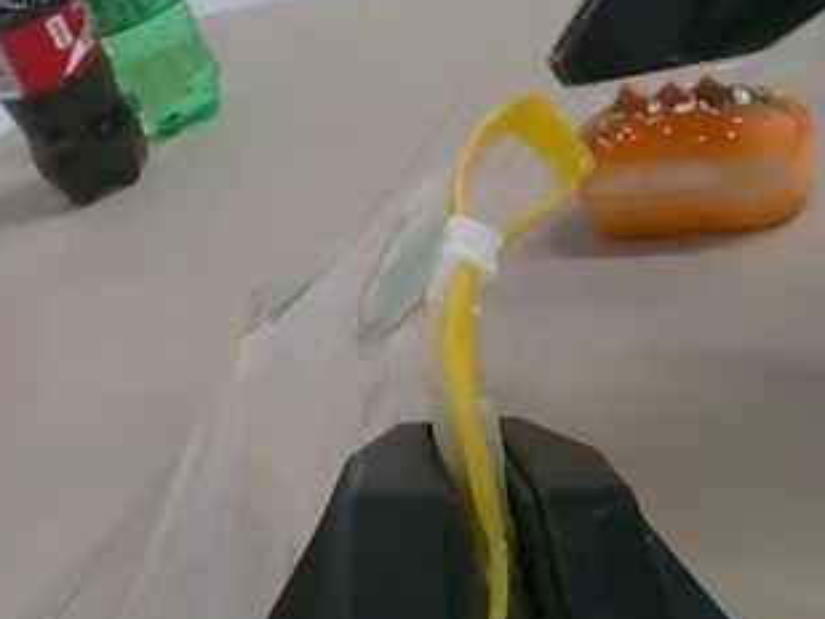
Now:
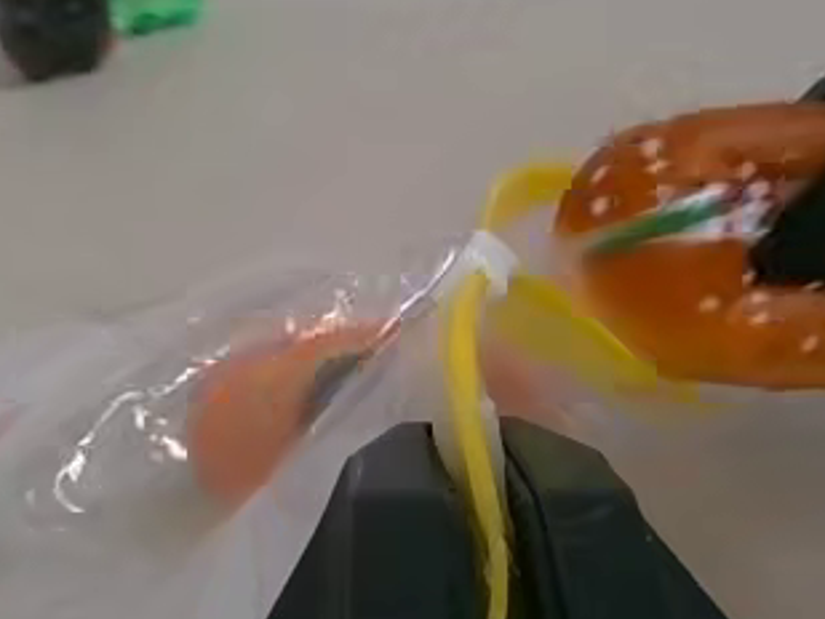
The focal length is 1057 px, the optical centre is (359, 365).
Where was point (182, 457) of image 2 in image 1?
hidden
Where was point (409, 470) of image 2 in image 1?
on the gripper
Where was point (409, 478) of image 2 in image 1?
on the gripper
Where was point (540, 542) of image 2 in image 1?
on the gripper
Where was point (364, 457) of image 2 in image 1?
on the gripper
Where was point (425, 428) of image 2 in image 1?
on the gripper
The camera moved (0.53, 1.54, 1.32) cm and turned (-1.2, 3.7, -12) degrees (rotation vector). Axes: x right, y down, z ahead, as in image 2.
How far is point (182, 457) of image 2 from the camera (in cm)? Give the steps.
In image 1: hidden, so can't triangulate
Depth by eye ≈ 23.2 cm
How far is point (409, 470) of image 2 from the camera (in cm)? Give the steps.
In image 1: it moves with the camera, so can't triangulate
Depth by eye ≈ 8.0 cm
